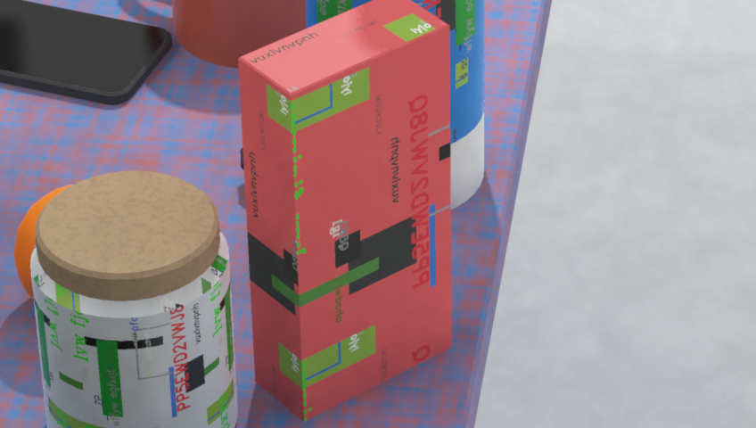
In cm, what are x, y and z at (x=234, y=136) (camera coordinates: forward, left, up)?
(162.0, 7.5, 4.0)

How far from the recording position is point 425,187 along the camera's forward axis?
140.7 cm

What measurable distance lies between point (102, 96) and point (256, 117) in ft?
0.993

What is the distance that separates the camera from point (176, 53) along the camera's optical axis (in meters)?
1.686

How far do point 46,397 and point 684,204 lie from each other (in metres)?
1.668

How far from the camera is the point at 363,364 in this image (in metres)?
1.436

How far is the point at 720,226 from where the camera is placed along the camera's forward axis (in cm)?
297.3

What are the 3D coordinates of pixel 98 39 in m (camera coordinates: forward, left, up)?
(1.684, 0.151, 0.094)

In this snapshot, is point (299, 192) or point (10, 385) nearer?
point (299, 192)

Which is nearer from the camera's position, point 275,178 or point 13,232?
point 275,178

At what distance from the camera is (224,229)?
1.553m

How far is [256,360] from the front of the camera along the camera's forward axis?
144.4 cm

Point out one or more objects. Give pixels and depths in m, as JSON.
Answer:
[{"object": "jar", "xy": [134, 306], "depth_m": 1.340}]

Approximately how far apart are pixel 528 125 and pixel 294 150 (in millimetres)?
346

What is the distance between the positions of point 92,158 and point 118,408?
0.873 ft

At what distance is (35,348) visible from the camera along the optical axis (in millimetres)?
1478

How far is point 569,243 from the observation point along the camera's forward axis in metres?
2.956

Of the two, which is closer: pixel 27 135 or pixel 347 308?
pixel 347 308
